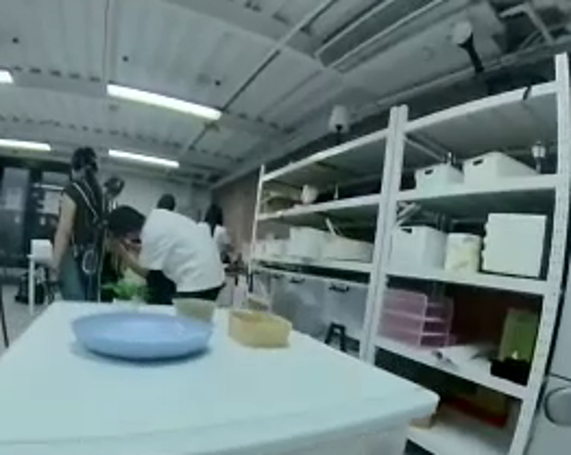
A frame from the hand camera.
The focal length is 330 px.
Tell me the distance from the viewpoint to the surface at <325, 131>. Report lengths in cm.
390.6 centimetres
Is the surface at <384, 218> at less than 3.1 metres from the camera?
yes
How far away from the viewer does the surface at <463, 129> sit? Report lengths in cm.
171.0 centimetres
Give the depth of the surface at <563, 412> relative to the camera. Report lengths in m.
0.141 metres
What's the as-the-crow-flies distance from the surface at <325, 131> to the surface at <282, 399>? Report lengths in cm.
379.3 centimetres
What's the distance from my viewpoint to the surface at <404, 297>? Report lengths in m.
1.659 metres
